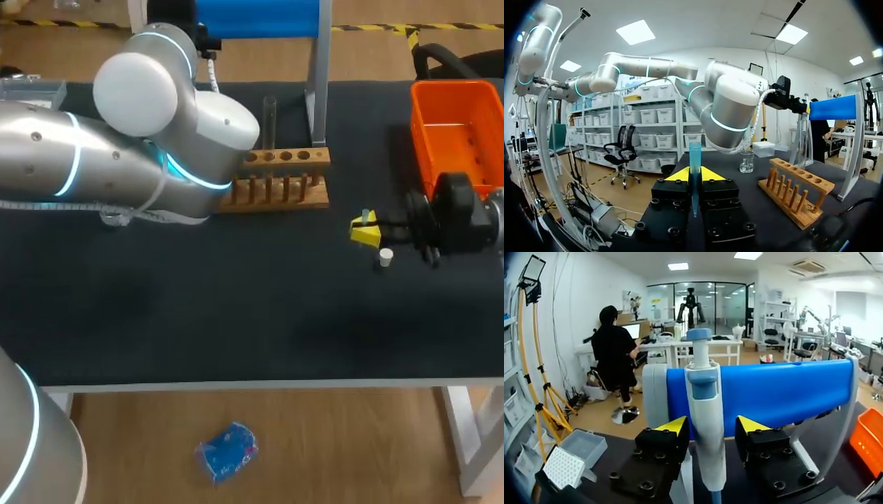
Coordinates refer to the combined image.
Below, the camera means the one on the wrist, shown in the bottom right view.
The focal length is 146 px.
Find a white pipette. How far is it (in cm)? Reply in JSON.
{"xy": [704, 418], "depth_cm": 9.3}
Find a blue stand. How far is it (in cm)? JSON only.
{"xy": [780, 390], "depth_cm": 13.0}
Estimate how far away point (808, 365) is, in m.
0.14
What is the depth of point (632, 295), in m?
3.67
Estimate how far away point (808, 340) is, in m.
2.72
